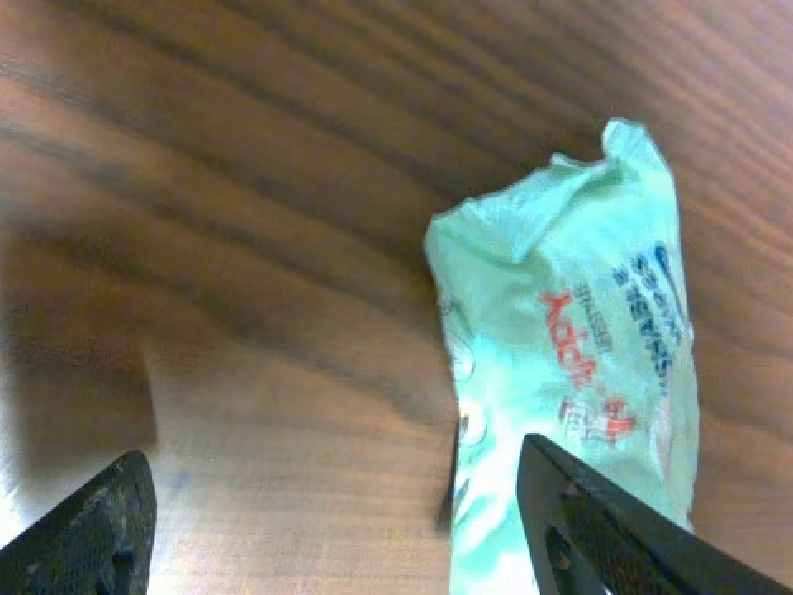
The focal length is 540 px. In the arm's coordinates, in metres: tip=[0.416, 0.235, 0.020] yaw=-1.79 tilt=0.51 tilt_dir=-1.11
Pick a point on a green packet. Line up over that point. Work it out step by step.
Green packet: at (552, 253)
Where the gripper would land: (278, 442)
Gap right in the image ≈ 0.060 m
Gap up in the image ≈ 0.042 m
Image right, in the arm's axes = (cos(yaw), sin(yaw)) = (cos(-1.79), sin(-1.79)) = (-0.217, -0.976)
Image up, in the arm's axes = (-sin(yaw), cos(yaw)) = (0.976, -0.217)
Move = gap right * image right + gap up * image up = 0.060 * (-0.217, -0.976) + 0.042 * (0.976, -0.217) = (0.028, -0.068) m
New position = tip + move = (0.416, 0.235) + (0.028, -0.068) = (0.444, 0.167) m
Distance to move = sqrt(0.028^2 + (-0.068)^2) = 0.074 m
Already lined up (within 0.02 m)? 0.074 >= 0.02, so no
